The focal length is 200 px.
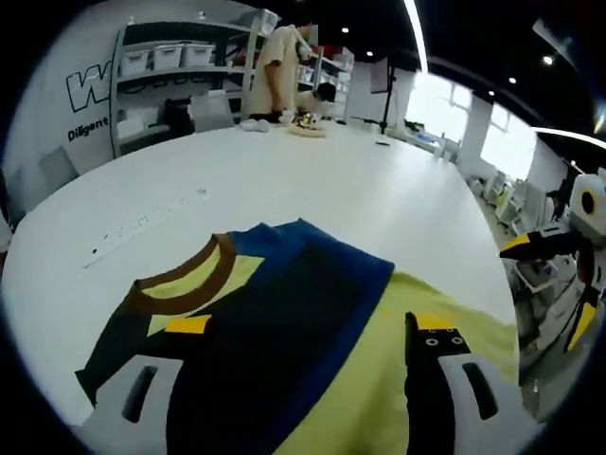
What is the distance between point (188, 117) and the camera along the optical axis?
145.8cm

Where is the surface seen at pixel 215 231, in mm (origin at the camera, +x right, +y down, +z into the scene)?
(-123, 6, 250)

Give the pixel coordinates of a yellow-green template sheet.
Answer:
(379, 389)

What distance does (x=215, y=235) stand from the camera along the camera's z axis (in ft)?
0.764

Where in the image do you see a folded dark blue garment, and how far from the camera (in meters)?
(284, 293), 0.185 meters

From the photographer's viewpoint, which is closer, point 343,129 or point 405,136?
point 343,129

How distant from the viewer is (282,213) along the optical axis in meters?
0.306

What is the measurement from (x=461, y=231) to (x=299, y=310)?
40.3 cm

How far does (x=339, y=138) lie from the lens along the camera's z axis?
0.926m

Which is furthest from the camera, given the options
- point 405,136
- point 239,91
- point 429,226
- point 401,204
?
point 405,136

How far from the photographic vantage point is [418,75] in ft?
11.604

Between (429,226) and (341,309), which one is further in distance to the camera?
(429,226)

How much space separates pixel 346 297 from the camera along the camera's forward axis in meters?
0.191

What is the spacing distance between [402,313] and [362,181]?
353 mm

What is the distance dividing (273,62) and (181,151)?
0.829 m

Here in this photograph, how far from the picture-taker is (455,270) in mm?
249

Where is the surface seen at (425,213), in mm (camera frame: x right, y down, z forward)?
(262, -30, 390)

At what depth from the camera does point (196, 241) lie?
229 mm

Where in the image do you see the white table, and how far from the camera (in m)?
[311,180], 0.428 m

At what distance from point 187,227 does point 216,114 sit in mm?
1832
